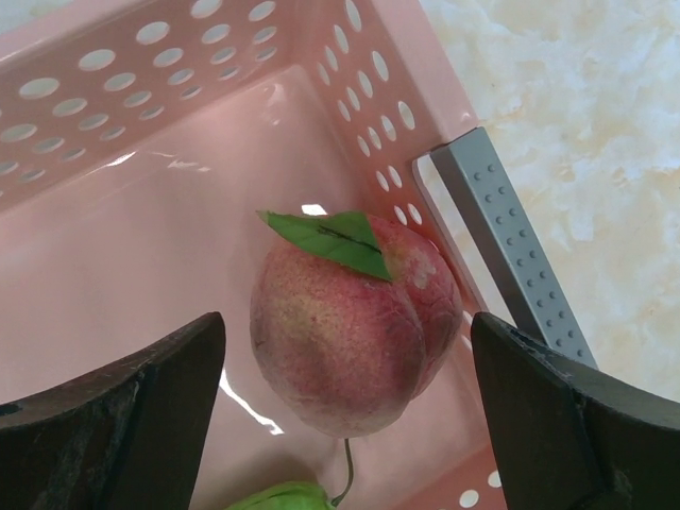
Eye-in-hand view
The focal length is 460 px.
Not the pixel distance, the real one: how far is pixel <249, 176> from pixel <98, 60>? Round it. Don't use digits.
Three inches.

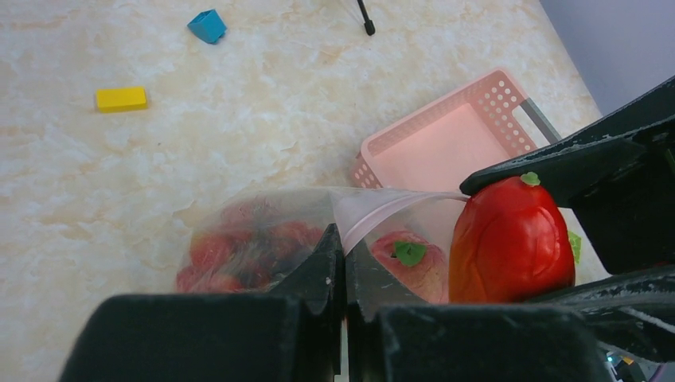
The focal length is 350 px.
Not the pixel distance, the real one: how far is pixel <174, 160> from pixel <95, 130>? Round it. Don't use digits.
Four inches.

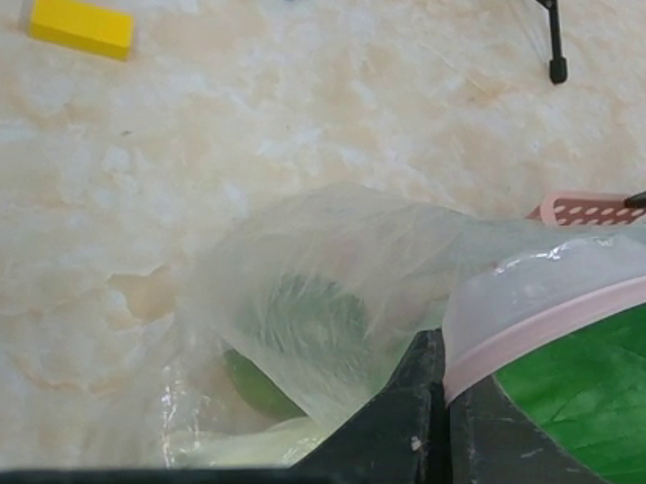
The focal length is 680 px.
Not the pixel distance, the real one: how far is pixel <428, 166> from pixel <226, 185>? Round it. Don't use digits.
Six inches.

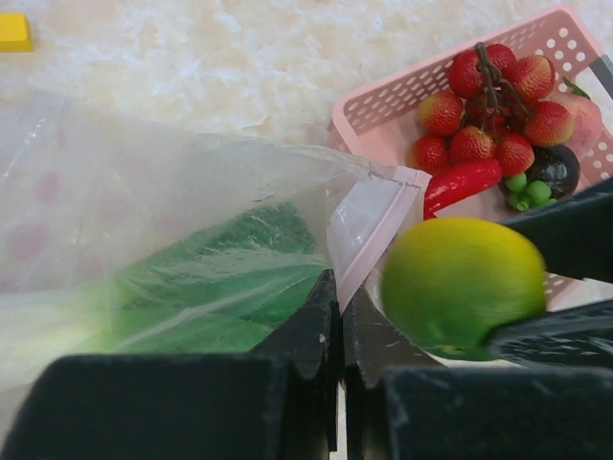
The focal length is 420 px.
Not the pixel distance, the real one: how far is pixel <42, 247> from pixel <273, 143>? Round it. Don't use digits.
Seven inches.

